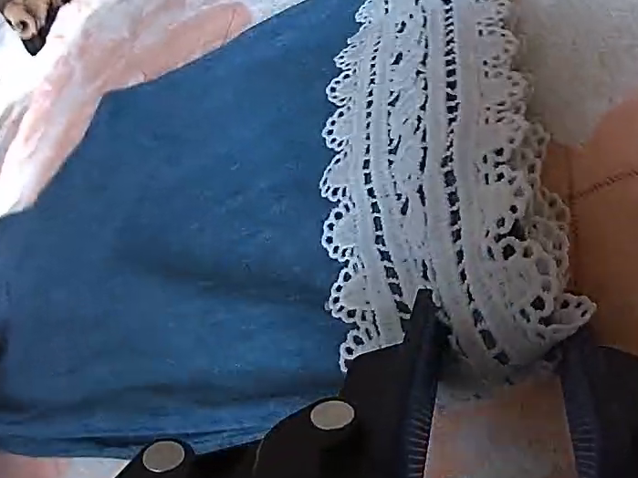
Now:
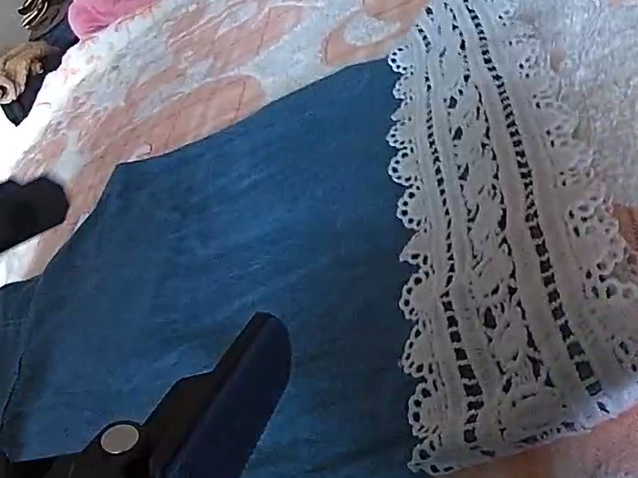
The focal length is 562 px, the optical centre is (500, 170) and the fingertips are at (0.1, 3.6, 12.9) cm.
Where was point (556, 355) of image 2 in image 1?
[462, 322]
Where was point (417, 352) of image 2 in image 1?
[347, 297]
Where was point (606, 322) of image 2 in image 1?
[505, 286]
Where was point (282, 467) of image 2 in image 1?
[211, 394]
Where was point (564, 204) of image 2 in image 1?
[480, 146]
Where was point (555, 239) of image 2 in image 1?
[466, 186]
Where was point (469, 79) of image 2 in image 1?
[419, 3]
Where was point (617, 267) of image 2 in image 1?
[517, 224]
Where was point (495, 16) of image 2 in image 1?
out of view
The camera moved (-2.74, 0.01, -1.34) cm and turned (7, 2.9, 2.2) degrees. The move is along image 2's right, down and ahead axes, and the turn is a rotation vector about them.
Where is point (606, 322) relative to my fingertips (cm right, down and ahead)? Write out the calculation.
In image 1: (505, 286)
Lens distortion: small
With the camera's turn undone = (505, 286) rotated by (-7, -2.9, -2.2) degrees = (482, 360)
Shift in x = 482 - 606 = -124 px
Pixels from centre = 482 - 500 = -18 px
Depth = (focal length × move right - pixels from centre × move ahead) / shift = (562 × (-2.74) - (-18) × (-1.34)) / (-124) = (-1539.88 - 24.12) / (-124) = -1564 / (-124) = 12.6 cm
Right of the camera ≈ 2.5 cm
Down from the camera ≈ 3.5 cm
From the fingertips = (right, down, depth) - fingertips = (2.5, 3.5, 12.6) - (0.1, 3.6, 12.9) = (2.4, -0.1, -0.3) cm
Would closing now pinch that exact spot? maybe
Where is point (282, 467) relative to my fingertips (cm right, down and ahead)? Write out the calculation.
In image 1: (211, 394)
Lens distortion: too large to triangulate
Depth ≈ 14.9 cm
Right of the camera ≈ -6.9 cm
Down from the camera ≈ 9.3 cm
From the fingertips = (right, down, depth) - fingertips = (-6.9, 9.3, 14.9) - (0.1, 3.6, 12.9) = (-7.0, 5.7, 2.0) cm
Would closing now pinch that exact spot? no
